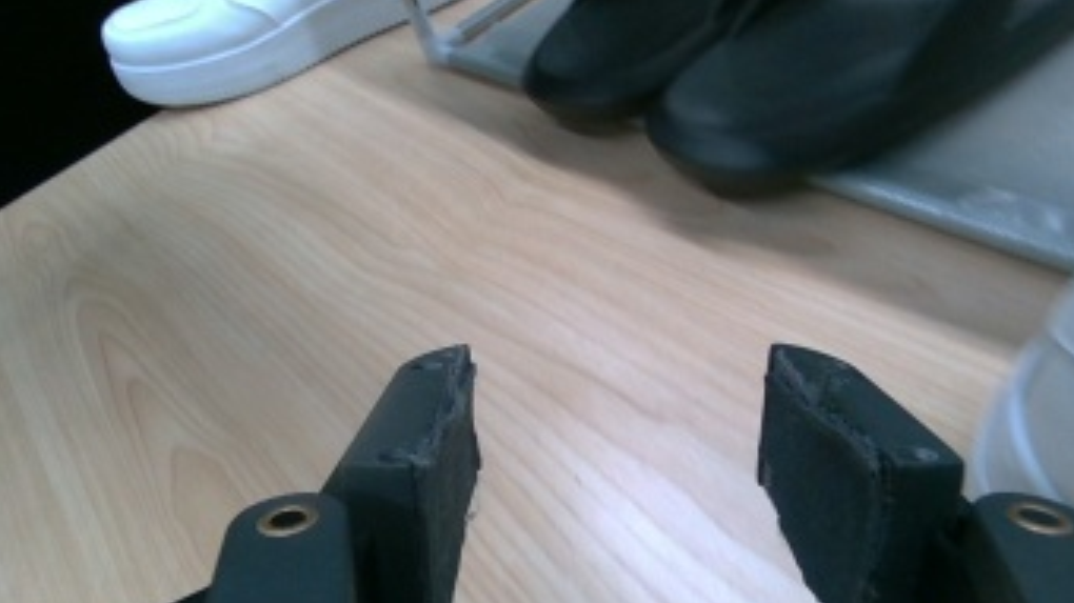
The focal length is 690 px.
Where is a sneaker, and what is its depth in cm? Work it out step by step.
Pixel: (203, 39)
Edges: (105, 45), (349, 45)
Size in pixels = 349 - 105 = 244 px
Physical size ≈ 16.1 cm
Depth = focal length * physical size / size in pixels = 690 * 16.1 / 244 = 45.5 cm
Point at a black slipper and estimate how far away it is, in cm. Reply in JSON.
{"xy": [841, 67], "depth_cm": 26.4}
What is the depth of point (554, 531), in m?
0.21
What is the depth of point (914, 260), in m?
0.24
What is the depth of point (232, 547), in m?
0.06
